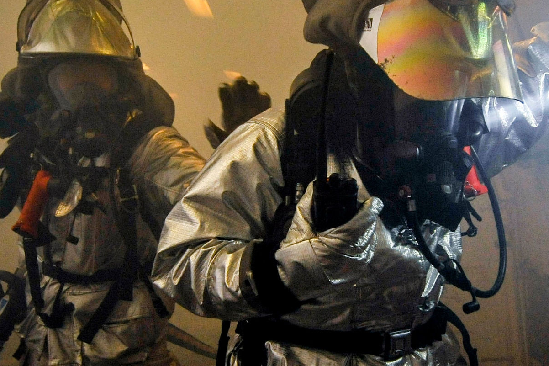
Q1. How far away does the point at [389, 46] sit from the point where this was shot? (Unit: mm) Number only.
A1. 927

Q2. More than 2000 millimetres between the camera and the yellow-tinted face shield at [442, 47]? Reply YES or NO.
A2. NO

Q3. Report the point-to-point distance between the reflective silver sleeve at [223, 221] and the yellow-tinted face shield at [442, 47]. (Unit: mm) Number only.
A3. 495

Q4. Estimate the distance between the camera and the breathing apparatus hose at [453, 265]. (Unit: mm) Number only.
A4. 937

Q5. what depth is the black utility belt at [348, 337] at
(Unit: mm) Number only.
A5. 953

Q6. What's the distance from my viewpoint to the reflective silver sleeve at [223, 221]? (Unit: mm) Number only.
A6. 932

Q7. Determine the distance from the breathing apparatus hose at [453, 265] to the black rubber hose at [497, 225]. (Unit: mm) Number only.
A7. 149

